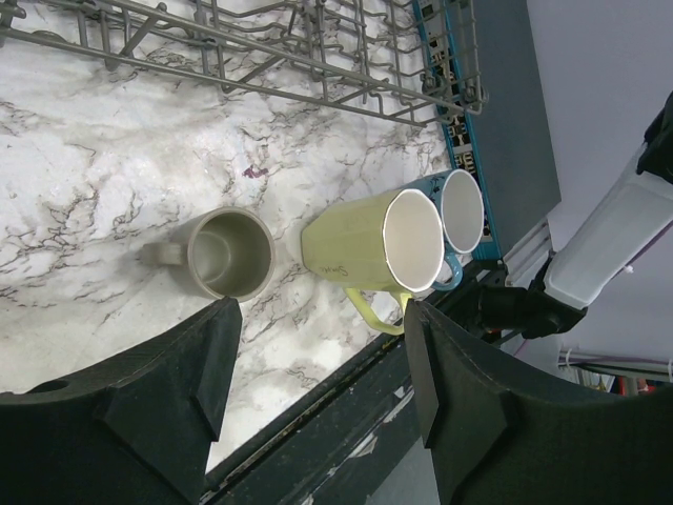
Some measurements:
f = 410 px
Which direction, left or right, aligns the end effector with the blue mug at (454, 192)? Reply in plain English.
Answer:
Right, I think.
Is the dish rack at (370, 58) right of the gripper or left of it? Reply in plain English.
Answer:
Going by the photo, right.
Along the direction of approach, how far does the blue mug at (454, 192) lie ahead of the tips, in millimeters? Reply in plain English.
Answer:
241 millimetres from the fingertips.
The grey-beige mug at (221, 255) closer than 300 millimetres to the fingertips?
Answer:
yes
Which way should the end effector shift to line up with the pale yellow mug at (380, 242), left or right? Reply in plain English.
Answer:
right
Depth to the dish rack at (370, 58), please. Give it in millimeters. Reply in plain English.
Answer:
Its depth is about 474 millimetres.
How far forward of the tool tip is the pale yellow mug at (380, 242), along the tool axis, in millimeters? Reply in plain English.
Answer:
122 millimetres more.
